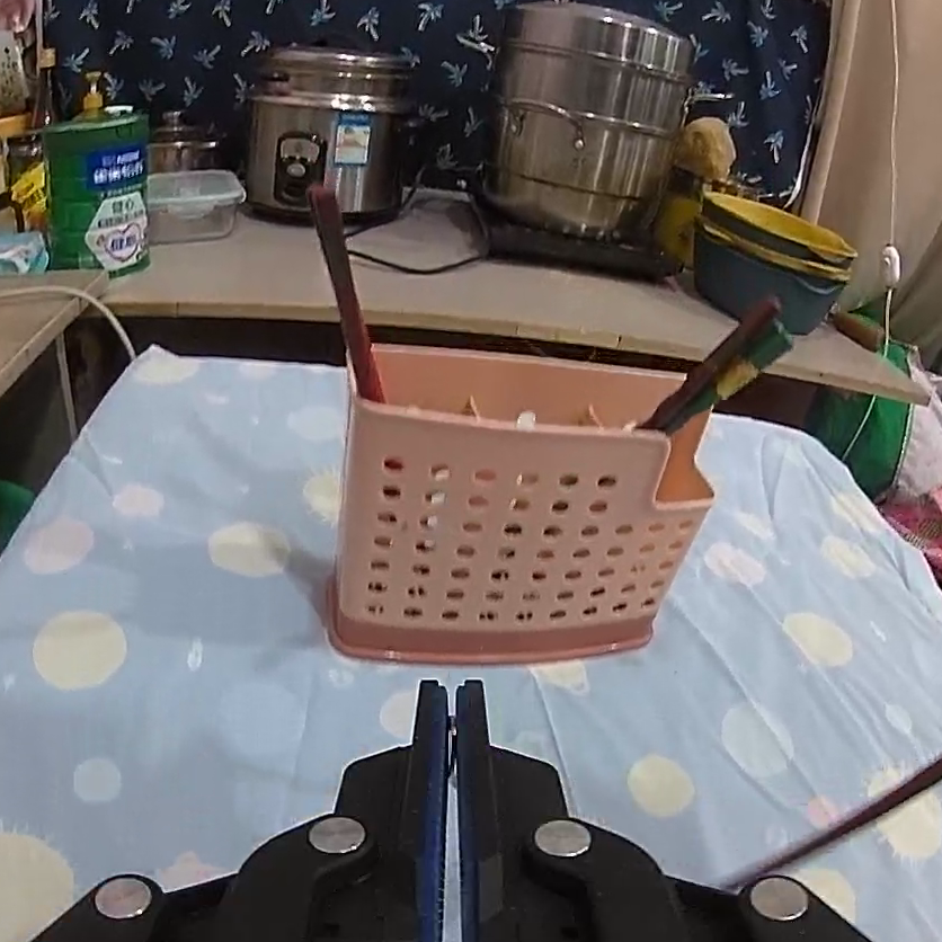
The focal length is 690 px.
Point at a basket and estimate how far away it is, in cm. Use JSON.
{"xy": [490, 536], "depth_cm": 31.2}
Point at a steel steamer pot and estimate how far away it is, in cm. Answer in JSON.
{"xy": [591, 85], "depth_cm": 73.4}
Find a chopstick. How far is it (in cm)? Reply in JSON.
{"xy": [716, 379], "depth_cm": 26.8}
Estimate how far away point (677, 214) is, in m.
1.006
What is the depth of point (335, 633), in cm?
35.8
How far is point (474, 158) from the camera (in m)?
1.148
